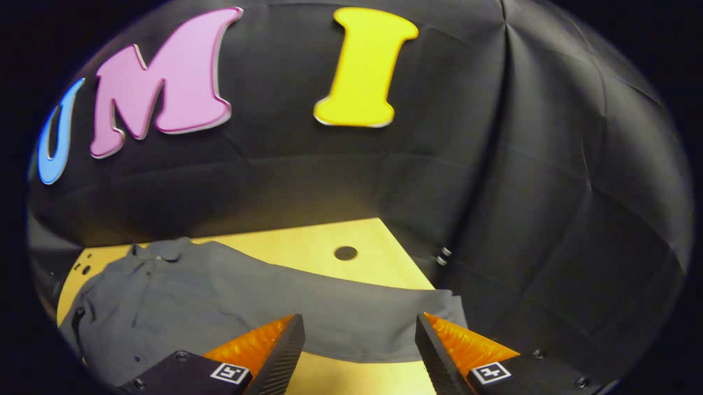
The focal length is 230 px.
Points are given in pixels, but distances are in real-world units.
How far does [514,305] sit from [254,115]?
950 millimetres

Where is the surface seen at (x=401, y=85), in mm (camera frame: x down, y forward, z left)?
(-246, 375, -90)

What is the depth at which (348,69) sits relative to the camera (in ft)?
1.06

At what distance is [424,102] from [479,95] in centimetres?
16.6

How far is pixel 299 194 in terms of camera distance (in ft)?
1.63

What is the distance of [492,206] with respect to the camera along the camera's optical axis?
560mm

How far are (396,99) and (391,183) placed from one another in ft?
0.77

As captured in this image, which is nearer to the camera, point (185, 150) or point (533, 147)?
point (185, 150)

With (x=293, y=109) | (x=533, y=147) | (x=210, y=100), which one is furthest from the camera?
(x=533, y=147)

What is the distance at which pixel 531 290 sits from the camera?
497mm

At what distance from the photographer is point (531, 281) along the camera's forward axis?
50.4 cm

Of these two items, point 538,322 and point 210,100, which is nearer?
point 210,100

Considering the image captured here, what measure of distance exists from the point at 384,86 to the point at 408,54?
88mm

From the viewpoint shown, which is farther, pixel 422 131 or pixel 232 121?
pixel 422 131

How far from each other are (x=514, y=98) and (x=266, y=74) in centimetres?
57.7

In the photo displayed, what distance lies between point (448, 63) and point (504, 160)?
1.085 ft

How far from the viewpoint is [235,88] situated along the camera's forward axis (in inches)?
11.40

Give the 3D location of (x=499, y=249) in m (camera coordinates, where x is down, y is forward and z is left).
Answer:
(0.168, 0.567, -0.455)

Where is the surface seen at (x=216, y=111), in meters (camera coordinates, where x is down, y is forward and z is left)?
(-0.171, 0.306, 0.226)

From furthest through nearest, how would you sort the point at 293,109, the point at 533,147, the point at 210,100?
the point at 533,147, the point at 293,109, the point at 210,100

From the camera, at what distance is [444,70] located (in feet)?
1.23

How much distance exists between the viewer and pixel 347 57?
1.006ft

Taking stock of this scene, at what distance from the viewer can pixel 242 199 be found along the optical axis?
452mm
